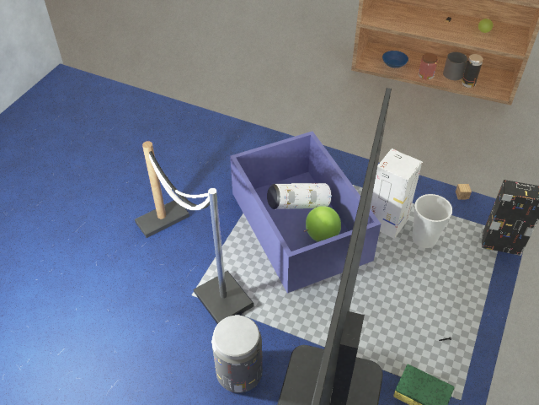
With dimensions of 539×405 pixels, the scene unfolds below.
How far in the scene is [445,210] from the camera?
127.4cm

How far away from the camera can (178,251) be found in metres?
1.307

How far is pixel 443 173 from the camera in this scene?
2.424m

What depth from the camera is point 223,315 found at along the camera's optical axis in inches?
46.55

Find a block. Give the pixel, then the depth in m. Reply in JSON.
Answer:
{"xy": [463, 191], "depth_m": 1.387}

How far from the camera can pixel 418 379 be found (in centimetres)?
107.7

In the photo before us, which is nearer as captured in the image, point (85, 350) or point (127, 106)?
point (85, 350)

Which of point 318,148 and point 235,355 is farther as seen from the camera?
point 318,148

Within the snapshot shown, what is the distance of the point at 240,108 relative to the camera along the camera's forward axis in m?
2.698

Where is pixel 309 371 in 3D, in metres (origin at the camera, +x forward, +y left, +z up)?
(1.108, -0.072, -0.306)

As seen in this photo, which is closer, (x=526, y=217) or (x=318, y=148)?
(x=526, y=217)

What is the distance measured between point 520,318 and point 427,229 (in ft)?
3.054

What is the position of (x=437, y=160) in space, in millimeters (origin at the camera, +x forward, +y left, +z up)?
(2473, -679, 168)

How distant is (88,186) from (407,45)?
6.557 feet

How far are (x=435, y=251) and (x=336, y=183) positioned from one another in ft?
0.840

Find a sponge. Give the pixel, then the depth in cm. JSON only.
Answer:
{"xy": [422, 388], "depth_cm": 106.5}

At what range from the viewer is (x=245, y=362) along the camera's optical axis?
3.313ft

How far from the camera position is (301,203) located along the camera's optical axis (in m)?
1.278

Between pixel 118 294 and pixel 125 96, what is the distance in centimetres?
64.5
